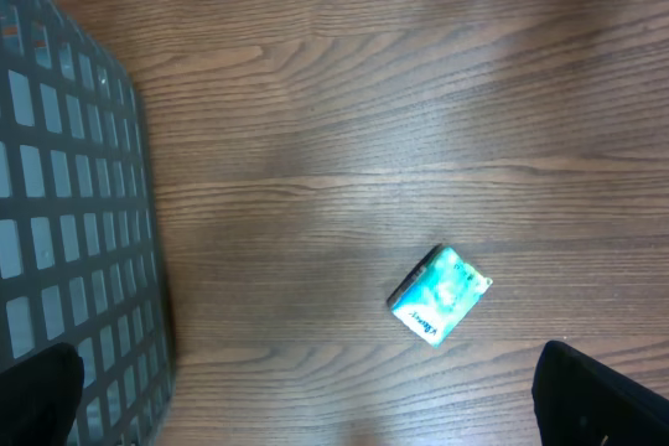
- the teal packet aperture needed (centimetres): 7
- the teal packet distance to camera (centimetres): 34
